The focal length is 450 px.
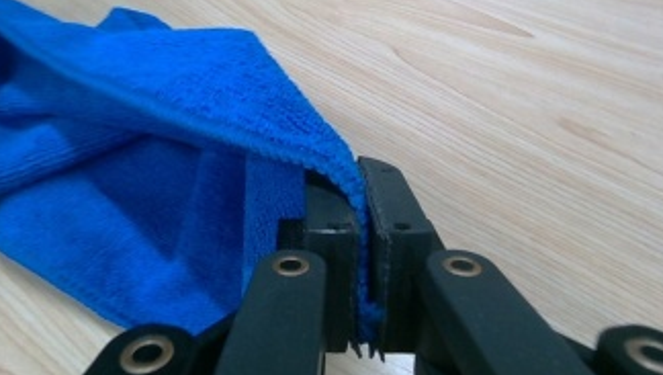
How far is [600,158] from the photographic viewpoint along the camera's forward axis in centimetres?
19.4

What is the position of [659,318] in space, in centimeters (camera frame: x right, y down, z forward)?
(11.0, 4.4, 15.6)

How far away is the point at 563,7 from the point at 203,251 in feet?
0.788

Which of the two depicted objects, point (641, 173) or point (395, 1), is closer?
point (641, 173)

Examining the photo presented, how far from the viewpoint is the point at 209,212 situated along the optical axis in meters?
0.167

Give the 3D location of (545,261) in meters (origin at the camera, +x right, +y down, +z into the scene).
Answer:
(0.079, 0.027, 0.169)

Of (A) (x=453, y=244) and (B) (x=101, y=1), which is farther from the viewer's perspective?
(B) (x=101, y=1)

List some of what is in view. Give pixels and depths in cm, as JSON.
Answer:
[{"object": "cloth", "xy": [101, 156], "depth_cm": 18.5}, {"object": "table", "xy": [541, 74], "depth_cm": 22.5}]

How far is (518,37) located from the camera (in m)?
0.243

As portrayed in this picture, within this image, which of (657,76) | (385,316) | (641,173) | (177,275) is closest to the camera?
(385,316)

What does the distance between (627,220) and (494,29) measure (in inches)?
4.93

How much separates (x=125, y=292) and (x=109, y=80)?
2.95 inches

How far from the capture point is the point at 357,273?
0.276ft

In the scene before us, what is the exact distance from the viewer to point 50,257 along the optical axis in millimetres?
162

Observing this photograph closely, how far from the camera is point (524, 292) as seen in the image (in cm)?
16.3

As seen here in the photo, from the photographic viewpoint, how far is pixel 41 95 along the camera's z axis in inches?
7.35

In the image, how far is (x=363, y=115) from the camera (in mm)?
216

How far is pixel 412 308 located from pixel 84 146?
0.521 ft
